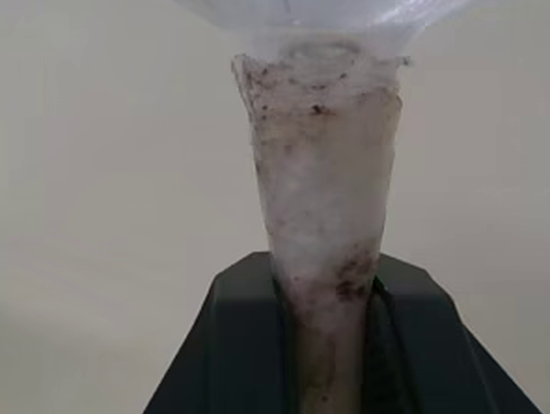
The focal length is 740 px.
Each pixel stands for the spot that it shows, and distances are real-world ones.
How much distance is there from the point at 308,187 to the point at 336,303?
14 mm

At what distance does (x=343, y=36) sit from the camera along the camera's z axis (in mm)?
77

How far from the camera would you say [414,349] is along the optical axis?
0.239 feet

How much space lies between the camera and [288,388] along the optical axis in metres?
0.068

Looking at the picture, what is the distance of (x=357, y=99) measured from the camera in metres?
0.071

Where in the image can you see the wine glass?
(325,187)

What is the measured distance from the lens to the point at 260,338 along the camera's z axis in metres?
0.074

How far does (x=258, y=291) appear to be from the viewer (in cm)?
8.0

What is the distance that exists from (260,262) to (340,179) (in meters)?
0.017

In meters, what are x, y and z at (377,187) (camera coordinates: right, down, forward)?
(0.010, -0.002, 0.076)

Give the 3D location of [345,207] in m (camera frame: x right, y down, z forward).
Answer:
(0.007, 0.000, 0.075)

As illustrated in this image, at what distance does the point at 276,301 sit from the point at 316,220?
0.010 metres

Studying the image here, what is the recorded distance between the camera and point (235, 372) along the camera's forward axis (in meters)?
0.069

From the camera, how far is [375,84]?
0.072 m
